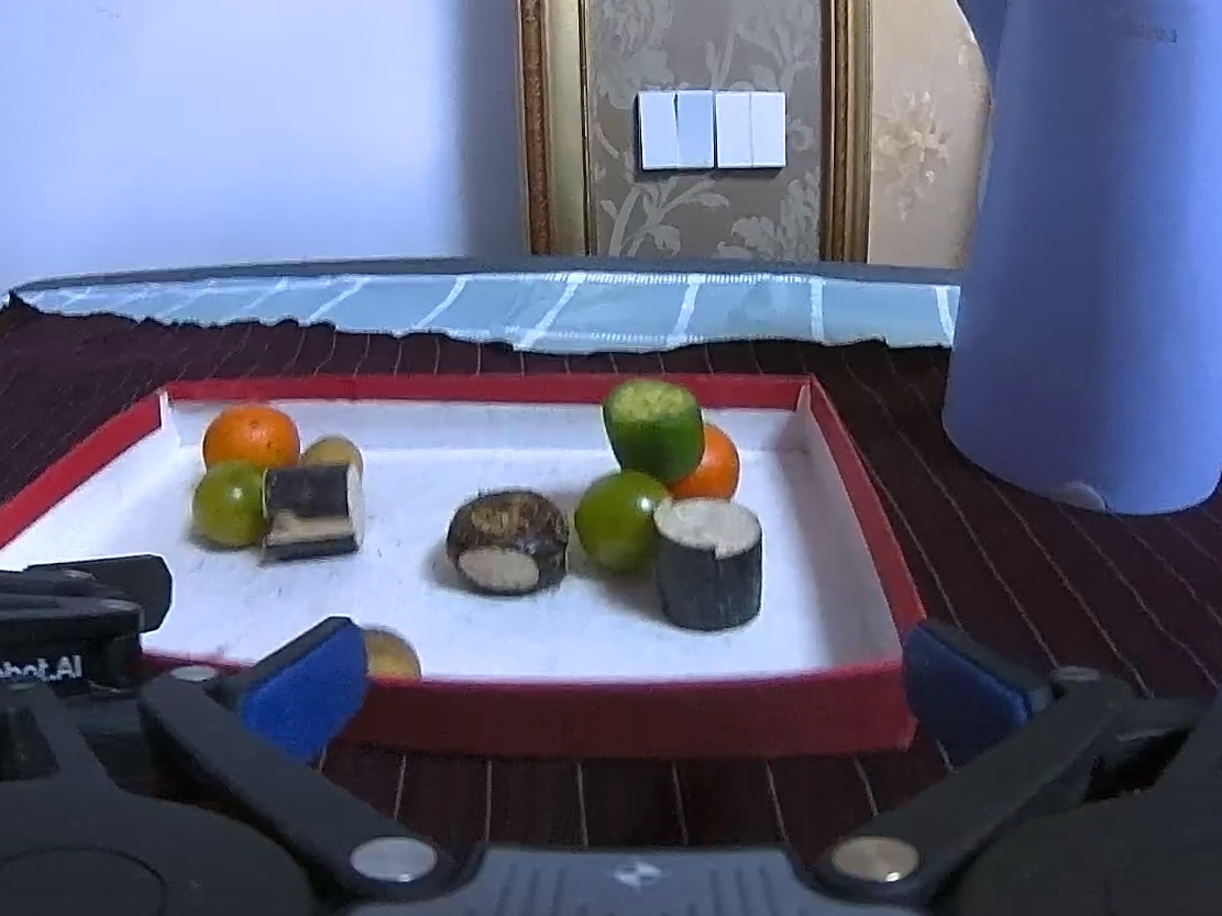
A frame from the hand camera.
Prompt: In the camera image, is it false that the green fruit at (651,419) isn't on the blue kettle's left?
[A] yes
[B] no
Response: [A]

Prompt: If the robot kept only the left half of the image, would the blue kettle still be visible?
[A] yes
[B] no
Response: [B]

